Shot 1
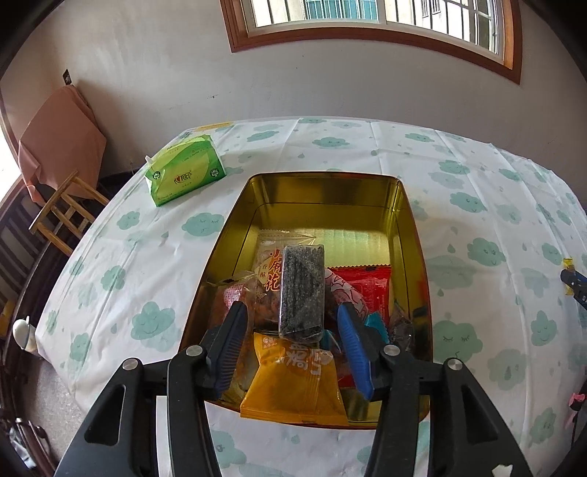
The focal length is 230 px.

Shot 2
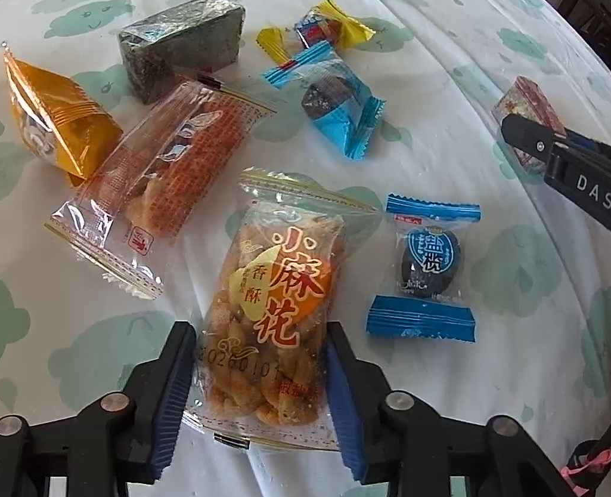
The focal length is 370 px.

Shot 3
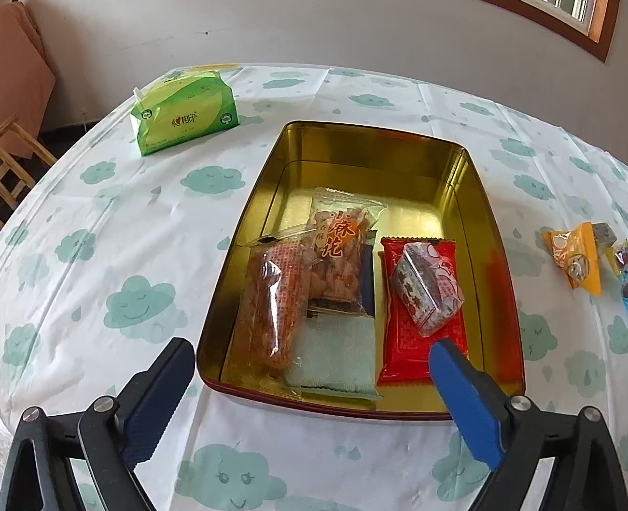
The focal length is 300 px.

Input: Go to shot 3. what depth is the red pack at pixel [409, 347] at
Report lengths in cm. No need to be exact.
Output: Looking through the camera, the red pack at pixel [409, 347] is about 17 cm away.
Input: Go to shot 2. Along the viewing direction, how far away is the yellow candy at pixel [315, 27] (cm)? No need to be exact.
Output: The yellow candy at pixel [315, 27] appears at a camera distance of 17 cm.
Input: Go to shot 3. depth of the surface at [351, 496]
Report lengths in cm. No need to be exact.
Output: The scene depth at the surface at [351, 496] is 13 cm.
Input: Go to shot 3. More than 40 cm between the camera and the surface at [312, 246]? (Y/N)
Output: N
